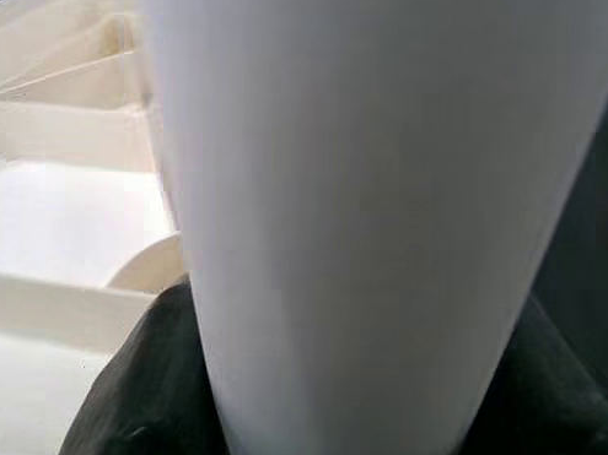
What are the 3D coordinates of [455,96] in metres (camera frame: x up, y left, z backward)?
(0.011, -0.013, -0.044)

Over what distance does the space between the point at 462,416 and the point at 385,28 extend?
0.145 feet

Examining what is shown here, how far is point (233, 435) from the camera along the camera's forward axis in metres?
0.061

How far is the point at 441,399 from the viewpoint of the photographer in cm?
5.5

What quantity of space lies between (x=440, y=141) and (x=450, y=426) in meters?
0.034

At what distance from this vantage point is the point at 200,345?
0.064 m

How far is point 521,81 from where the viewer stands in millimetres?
44

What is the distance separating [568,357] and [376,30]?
46 millimetres

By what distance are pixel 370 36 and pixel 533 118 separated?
18mm

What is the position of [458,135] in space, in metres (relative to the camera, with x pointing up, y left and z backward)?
(0.008, -0.014, -0.046)

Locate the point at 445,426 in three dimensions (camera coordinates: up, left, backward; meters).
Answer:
(-0.023, -0.016, -0.058)

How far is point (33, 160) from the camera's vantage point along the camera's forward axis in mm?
265

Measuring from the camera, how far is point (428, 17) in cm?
4.0

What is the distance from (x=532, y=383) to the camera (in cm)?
5.8

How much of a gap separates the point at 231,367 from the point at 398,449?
0.069ft

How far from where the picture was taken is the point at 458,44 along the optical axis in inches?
1.62

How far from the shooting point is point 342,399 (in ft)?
0.173
